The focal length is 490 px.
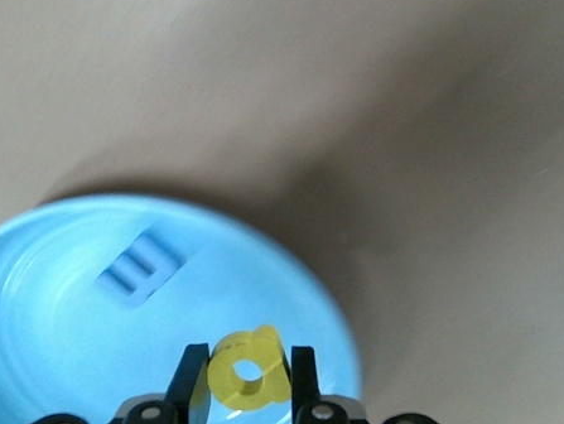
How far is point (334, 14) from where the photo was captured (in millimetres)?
181

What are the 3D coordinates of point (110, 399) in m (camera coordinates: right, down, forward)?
(-0.093, 0.102, 0.269)

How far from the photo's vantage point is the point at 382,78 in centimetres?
19.1

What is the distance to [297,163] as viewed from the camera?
8.20 inches

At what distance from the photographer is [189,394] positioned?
13.2 centimetres

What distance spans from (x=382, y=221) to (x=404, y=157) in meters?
0.031

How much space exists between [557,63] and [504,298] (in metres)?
0.110

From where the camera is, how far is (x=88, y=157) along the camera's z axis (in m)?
0.212

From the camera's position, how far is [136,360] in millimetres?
256

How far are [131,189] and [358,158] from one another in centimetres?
10.1

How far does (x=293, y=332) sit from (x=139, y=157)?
108mm

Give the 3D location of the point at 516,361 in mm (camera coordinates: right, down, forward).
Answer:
(119, 76, 251)

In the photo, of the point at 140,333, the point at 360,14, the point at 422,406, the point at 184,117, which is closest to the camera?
the point at 360,14

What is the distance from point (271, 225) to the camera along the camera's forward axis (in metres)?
0.222

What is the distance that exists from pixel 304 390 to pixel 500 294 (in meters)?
0.141

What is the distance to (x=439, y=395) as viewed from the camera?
0.868 feet

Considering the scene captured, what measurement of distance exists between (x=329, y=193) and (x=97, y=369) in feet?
0.510

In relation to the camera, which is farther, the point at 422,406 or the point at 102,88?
the point at 422,406

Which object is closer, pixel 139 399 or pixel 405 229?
pixel 139 399

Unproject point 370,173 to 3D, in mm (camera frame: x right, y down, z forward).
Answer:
(38, -17, 209)

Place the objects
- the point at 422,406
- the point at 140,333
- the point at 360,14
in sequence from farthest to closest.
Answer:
1. the point at 422,406
2. the point at 140,333
3. the point at 360,14

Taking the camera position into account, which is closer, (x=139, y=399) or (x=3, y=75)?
(x=139, y=399)

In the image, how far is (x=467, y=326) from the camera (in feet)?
0.798
